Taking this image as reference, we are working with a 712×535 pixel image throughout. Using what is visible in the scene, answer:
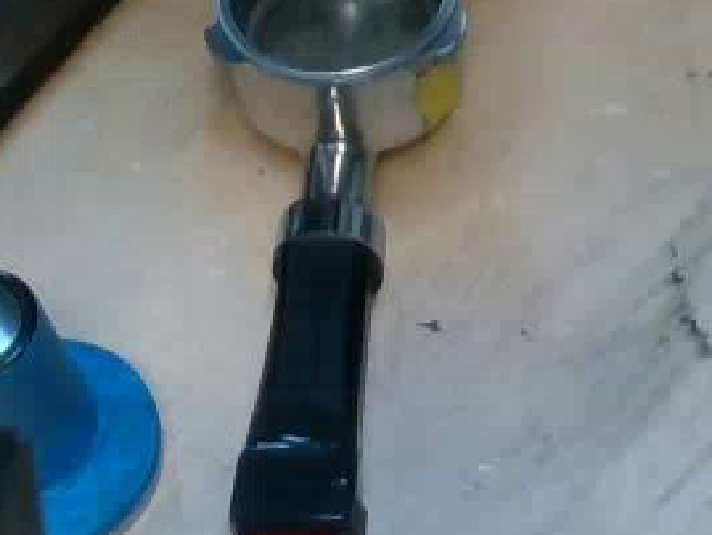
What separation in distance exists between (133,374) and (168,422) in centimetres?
1.5

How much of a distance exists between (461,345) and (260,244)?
57mm

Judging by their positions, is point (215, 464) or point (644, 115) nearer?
point (215, 464)

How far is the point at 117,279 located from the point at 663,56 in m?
0.153

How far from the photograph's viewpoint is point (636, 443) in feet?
1.204

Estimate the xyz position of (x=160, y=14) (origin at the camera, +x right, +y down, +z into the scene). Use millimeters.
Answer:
(-53, -69, 437)

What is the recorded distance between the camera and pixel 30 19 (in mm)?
396

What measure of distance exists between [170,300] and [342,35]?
3.16 inches

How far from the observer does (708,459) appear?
364 mm

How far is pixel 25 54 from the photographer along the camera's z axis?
0.401 metres

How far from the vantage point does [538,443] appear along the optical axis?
0.369 metres

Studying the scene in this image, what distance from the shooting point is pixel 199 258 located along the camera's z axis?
398 millimetres

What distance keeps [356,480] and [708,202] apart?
11.9 centimetres

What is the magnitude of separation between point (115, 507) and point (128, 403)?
2.3 cm

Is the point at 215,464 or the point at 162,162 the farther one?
the point at 162,162

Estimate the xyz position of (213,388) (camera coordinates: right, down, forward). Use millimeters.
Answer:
(-34, 28, 381)

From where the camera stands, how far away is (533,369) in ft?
1.240

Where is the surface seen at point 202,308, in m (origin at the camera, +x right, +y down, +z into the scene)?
(-0.037, 0.010, 0.391)

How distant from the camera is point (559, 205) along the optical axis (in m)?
0.399

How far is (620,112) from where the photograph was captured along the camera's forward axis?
0.411m
